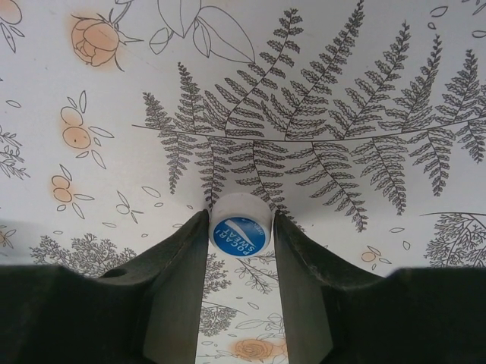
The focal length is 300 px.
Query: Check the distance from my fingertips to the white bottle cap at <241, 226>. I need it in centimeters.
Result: About 1.4 centimeters.
